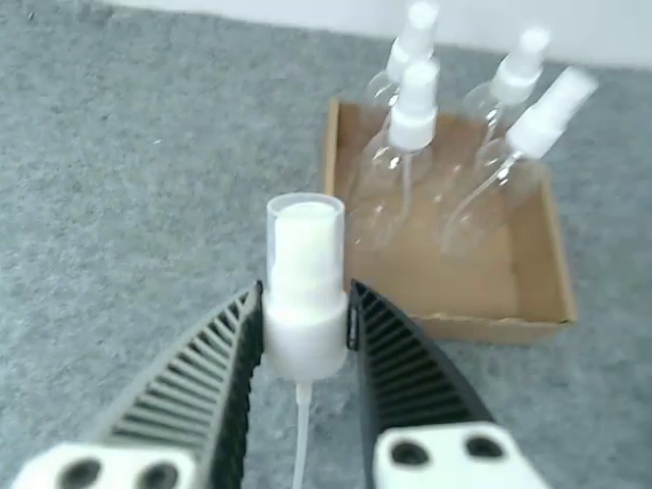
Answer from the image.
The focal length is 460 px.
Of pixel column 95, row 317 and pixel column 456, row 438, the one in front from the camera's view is pixel column 456, row 438.
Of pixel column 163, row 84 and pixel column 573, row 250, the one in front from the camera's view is pixel column 573, row 250.
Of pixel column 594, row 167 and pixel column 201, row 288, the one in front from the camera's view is pixel column 201, row 288.
